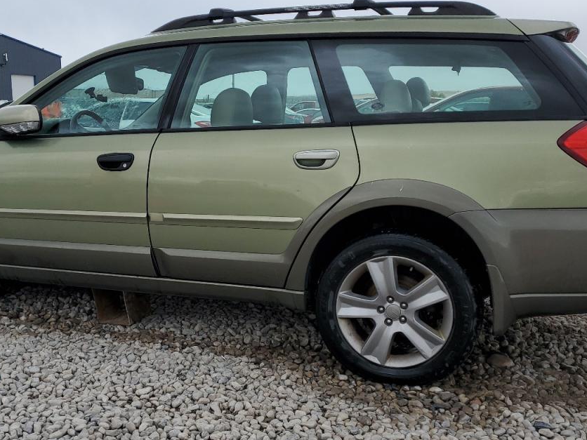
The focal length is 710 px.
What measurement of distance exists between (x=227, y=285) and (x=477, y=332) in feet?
4.02

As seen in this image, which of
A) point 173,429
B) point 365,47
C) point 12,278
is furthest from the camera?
point 12,278

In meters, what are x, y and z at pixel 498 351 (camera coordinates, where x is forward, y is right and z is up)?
(3.89, 1.11, -0.71)

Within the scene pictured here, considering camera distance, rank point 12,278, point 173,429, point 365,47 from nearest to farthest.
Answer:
point 173,429
point 365,47
point 12,278

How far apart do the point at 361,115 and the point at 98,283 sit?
1.72 metres

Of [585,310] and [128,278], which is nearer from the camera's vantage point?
[585,310]

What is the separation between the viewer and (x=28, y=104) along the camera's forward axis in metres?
3.89

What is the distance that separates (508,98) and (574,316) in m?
1.91

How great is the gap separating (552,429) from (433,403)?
0.51m

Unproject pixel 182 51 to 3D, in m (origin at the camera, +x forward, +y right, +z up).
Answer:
(3.79, -0.59, 0.90)

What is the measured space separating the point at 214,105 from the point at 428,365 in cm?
166

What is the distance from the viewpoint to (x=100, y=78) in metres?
3.94

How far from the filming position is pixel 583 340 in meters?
4.11

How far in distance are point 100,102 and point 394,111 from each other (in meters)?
1.64

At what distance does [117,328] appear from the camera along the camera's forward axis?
4175 millimetres

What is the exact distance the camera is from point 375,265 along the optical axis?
10.8 ft

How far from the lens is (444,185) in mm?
3153

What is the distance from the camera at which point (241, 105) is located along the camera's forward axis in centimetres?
359

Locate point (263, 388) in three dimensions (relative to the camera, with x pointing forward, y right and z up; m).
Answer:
(3.40, -0.14, -0.81)

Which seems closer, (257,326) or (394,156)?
(394,156)

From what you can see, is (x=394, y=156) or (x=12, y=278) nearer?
(x=394, y=156)

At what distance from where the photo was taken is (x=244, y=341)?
158 inches

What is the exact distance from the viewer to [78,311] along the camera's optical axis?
4453 millimetres
